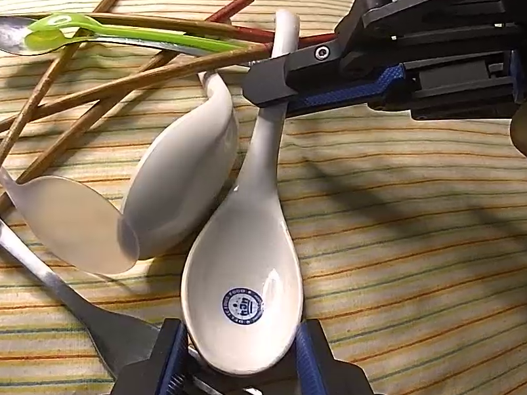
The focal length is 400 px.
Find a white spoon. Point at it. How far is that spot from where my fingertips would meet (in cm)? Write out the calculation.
Where the fingertips would meet: pixel (240, 330), depth ≈ 13.1 cm
White spoon: pixel (240, 286), depth ≈ 13.7 cm
Ahead = object depth − fingertip depth = 13.7 − 13.1 = 0.6 cm
Right of the fingertips ≈ 0.0 cm
Down from the fingertips ≈ -1.4 cm
Total distance = √(ahead² + right² + down²) = √(0.6² + 0.0² + (-1.4)²) = 1.5 cm
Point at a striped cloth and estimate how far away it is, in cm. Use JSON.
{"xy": [440, 280], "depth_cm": 15.8}
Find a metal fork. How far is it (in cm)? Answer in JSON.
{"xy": [123, 339], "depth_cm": 12.8}
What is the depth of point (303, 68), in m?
0.134
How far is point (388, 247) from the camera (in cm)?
16.4
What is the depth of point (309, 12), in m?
0.251
